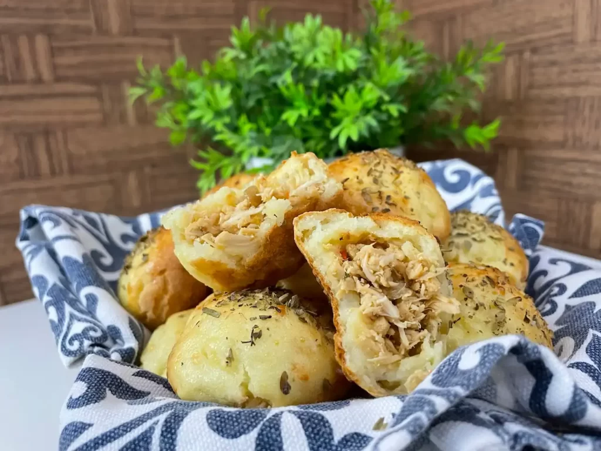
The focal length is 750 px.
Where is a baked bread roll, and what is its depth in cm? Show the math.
Position in the image: (381, 296)
Endpoints: (345, 211), (417, 384)
Span in pixels = √((417 − 345)² + (384 − 211)²) = 187 px
Real span ≈ 5.8 cm
Depth = focal length × real span ÷ span in pixels = 750 × 5.8 ÷ 187 = 23.3 cm
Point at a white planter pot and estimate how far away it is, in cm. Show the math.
Position in the image: (270, 161)
Endpoints: (247, 164), (404, 150)
Span in pixels = √((404 − 247)² + (164 − 150)²) = 158 px
Real span ≈ 9.5 cm
Depth = focal length × real span ÷ span in pixels = 750 × 9.5 ÷ 158 = 45.1 cm
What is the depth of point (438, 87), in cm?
46.1
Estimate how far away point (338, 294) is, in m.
0.235
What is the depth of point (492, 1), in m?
0.469
